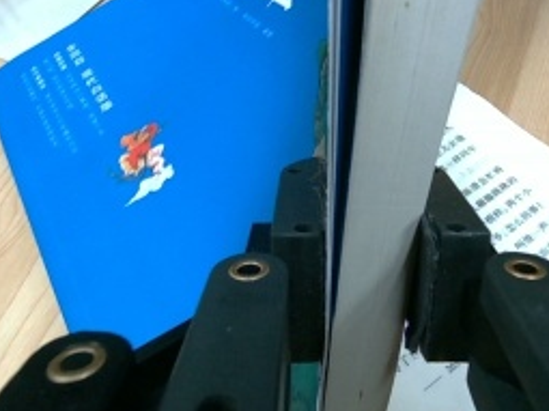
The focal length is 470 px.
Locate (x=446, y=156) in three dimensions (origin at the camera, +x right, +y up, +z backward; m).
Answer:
(0.073, 0.021, -0.190)

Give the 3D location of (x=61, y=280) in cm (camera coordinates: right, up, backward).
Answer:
(-7.6, -2.7, -17.7)

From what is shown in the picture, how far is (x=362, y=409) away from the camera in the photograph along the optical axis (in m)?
0.089

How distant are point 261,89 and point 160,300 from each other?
0.086 m

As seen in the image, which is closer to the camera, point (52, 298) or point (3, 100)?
point (52, 298)

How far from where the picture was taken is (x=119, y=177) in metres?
0.186

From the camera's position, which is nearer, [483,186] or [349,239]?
[349,239]

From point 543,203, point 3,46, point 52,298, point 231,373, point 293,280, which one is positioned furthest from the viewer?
point 3,46

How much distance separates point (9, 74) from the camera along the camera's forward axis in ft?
0.770

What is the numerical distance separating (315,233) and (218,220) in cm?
8.7

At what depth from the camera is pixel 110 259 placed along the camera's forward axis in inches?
6.76

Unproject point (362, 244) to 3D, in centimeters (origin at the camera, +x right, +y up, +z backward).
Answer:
(1.5, -0.6, -7.6)

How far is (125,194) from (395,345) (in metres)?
0.126

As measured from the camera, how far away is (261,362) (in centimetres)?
5.7

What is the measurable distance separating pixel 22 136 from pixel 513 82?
0.221m

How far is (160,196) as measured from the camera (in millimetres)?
176

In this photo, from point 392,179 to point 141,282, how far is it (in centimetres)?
11.5

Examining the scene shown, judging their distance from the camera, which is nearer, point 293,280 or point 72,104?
point 293,280

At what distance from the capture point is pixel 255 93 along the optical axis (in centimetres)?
18.2

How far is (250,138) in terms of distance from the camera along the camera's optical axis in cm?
17.4

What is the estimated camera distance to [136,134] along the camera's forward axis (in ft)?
0.634

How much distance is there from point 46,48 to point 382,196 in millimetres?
218

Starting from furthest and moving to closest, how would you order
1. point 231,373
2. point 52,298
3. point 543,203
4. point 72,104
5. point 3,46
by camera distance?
point 3,46
point 72,104
point 52,298
point 543,203
point 231,373
